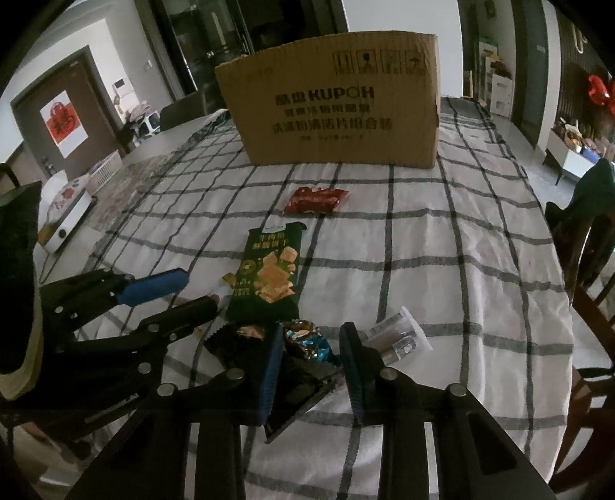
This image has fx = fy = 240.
Of point [414, 187] and point [362, 305], the one sitting further away is point [414, 187].
Along the camera's viewing axis, point [246, 69] is 17.6 cm out.
The distance from the camera to point [217, 191] is 28.4 cm.
The distance between the lens and point [486, 325] is 12.0 cm.
The distance between the lens and point [173, 190] is 33.1 cm.
The depth of point [212, 129] is 51.2 cm.
Measured in 3D, the distance from point [212, 129] to point [217, 191] is 37.4 cm.
